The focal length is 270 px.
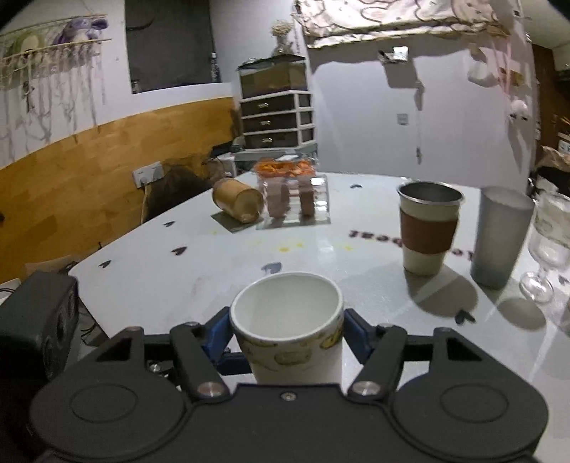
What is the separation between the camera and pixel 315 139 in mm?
1342

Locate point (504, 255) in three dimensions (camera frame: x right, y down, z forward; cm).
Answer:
(24.7, 0.9, 23.2)

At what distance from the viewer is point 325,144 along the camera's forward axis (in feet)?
4.38

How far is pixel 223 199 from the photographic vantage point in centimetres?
51.0

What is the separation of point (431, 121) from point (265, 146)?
2.702 feet

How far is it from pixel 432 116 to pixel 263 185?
0.97 meters

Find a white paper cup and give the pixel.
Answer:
(289, 331)

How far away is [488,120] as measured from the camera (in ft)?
2.69

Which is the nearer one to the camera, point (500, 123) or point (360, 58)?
point (500, 123)

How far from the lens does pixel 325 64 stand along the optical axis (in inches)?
43.06

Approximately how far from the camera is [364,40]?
0.90 m

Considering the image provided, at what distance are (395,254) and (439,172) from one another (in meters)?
0.98

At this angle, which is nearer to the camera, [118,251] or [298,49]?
[118,251]

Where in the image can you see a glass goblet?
(549,246)

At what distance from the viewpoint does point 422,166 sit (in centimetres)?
111.5

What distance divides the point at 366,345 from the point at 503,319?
237 millimetres

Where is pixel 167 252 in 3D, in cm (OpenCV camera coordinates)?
(-22.2, 0.9, 44.2)

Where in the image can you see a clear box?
(294, 196)

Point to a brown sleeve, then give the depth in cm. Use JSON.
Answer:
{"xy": [428, 228], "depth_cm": 26.4}

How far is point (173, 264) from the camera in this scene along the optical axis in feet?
1.32

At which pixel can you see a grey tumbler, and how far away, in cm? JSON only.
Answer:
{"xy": [499, 235], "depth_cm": 22.8}
